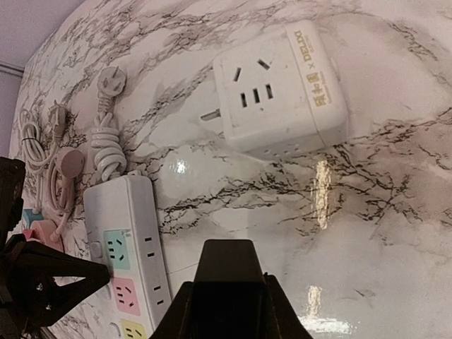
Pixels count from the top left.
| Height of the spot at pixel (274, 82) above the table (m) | 0.058 |
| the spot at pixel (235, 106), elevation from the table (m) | 0.058 |
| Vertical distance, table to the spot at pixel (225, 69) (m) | 0.058 |
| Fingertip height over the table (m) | 0.069 |
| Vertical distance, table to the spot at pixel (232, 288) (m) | 0.085 |
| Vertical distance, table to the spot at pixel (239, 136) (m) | 0.057 |
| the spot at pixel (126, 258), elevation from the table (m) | 0.031 |
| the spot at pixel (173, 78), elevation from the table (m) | 0.000 |
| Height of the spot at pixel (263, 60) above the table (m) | 0.058 |
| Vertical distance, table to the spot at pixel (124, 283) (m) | 0.031 |
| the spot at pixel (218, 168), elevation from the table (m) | 0.000 |
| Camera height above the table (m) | 0.154 |
